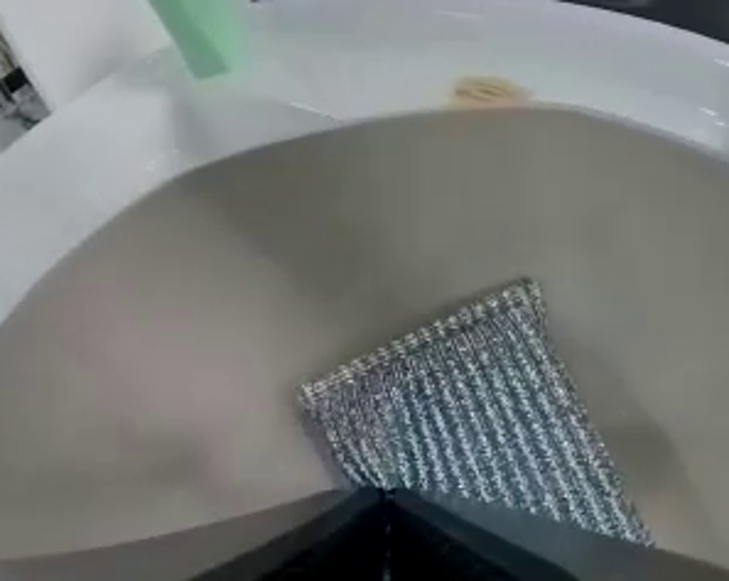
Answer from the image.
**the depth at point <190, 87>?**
0.261 metres

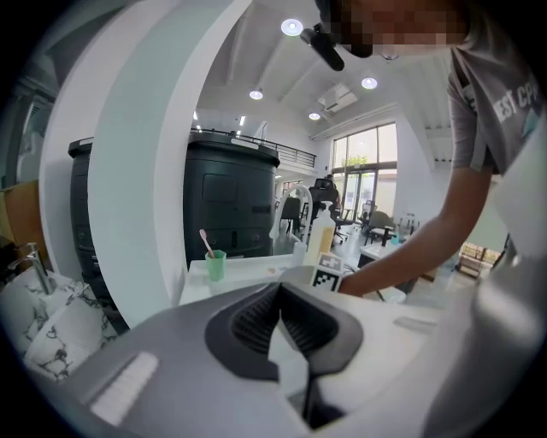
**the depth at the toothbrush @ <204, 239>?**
0.424 metres

